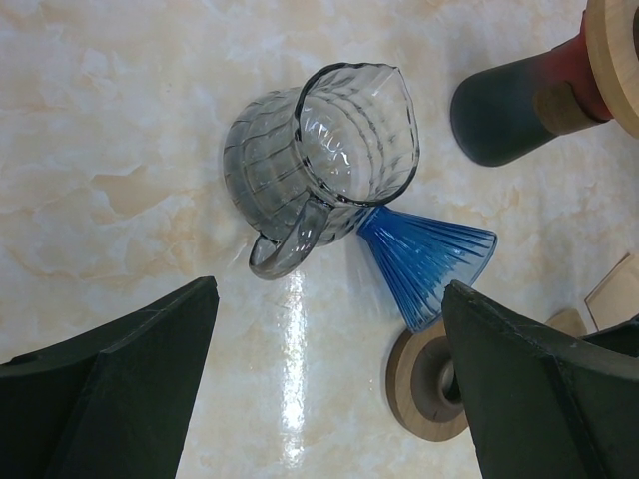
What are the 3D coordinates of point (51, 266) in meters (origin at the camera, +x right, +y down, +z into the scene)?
(-0.153, 0.015, 0.216)

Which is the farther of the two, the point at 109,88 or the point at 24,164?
the point at 109,88

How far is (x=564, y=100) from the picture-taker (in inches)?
11.14

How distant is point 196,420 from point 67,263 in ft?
0.401

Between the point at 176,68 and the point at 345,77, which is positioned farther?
the point at 176,68

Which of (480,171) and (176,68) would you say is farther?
(480,171)

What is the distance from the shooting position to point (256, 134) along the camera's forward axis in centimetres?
22.4

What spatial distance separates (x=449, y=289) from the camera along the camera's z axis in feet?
0.464

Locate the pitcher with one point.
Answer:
(319, 165)

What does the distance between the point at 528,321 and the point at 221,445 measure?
222 millimetres

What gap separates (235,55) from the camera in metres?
0.273

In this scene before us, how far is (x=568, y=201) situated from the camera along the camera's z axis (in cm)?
43.6

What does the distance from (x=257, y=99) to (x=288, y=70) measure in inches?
1.92

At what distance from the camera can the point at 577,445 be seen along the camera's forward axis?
6.8cm

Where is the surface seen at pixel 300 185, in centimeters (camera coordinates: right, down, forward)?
(-1.3, -2.8, 20.1)

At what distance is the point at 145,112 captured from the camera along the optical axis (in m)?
0.244

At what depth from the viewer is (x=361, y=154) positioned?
26.1 cm

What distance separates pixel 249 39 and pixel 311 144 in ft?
0.296

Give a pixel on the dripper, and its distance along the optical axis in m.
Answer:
(424, 261), 0.280 m
